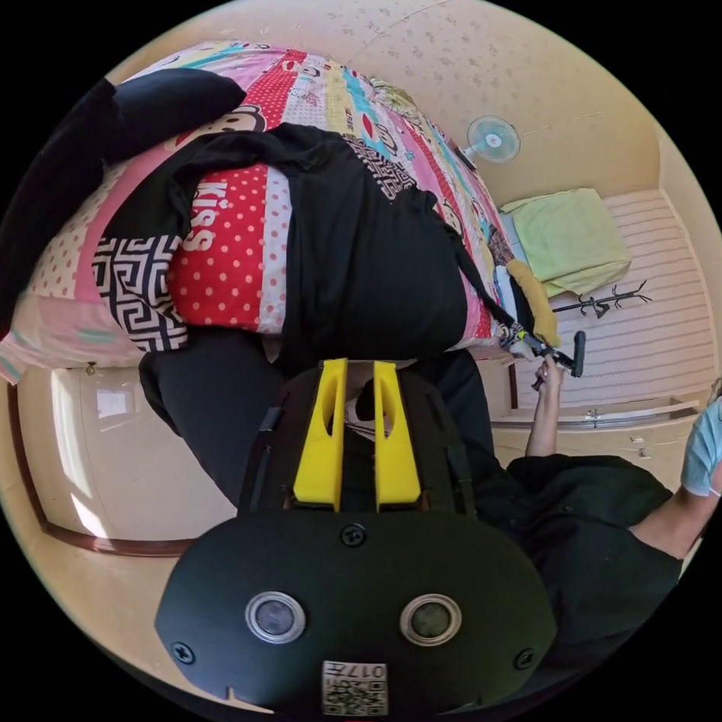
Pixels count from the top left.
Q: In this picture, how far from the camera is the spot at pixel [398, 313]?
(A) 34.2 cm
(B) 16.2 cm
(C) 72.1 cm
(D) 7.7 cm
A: A
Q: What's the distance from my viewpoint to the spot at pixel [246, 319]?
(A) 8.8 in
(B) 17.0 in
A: A
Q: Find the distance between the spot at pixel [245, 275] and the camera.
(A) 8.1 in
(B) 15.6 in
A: A
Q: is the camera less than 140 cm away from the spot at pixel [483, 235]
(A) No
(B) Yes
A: B
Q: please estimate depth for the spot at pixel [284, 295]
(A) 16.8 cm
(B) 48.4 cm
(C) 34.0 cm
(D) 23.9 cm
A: D
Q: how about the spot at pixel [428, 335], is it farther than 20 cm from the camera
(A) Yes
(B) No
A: A
